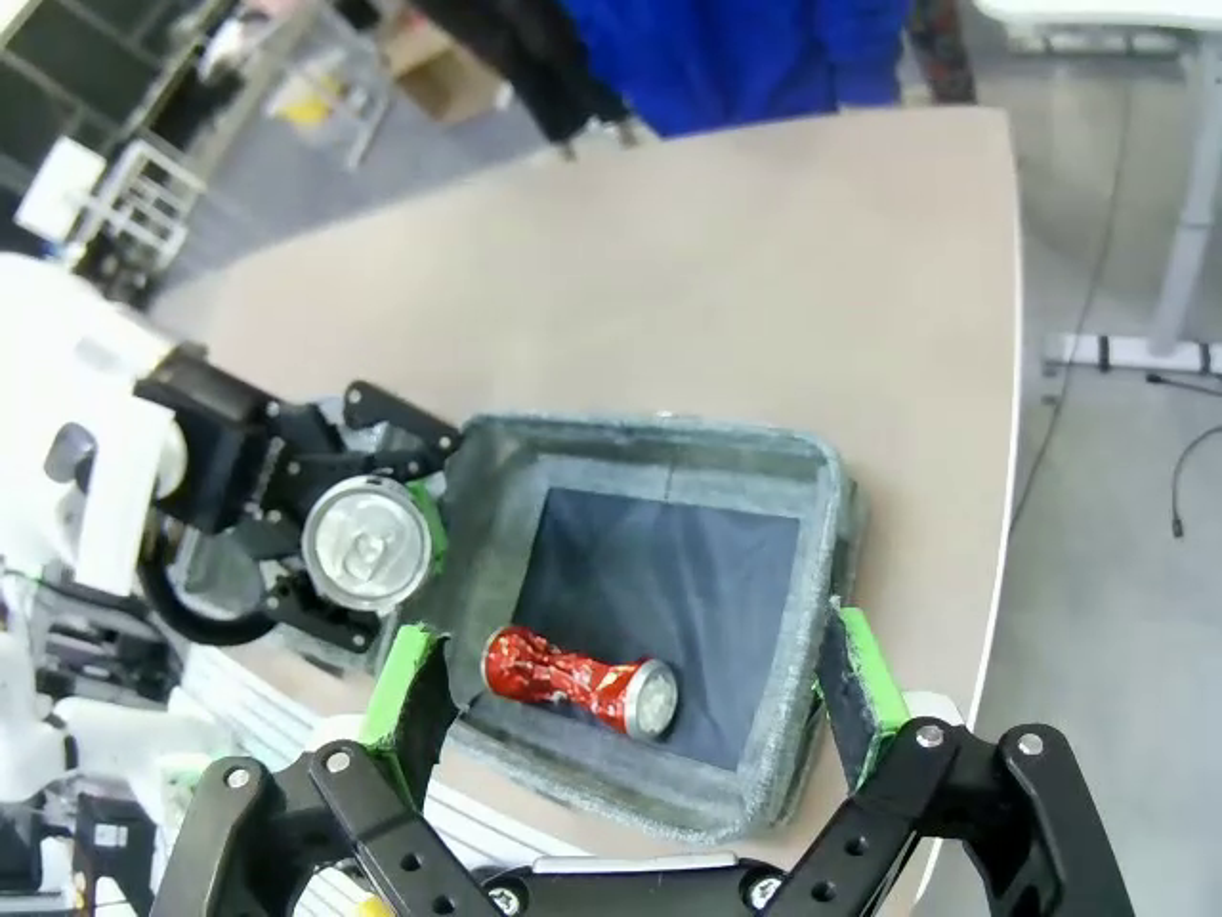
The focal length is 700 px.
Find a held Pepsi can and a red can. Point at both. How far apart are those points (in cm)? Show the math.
Held Pepsi can: pixel (367, 541), depth ≈ 28.9 cm
Red can: pixel (571, 681), depth ≈ 42.0 cm
Offset in the image plane ≈ 12.9 cm
Depth offset = 42.0 − 28.9 = 13.1 cm
Straight-line distance = √(offset in the image plane² + depth offset²) = √(12.9² + 13.1²) = 18.4 cm
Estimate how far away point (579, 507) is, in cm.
51.4
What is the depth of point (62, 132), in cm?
376.1
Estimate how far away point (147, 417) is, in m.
0.208
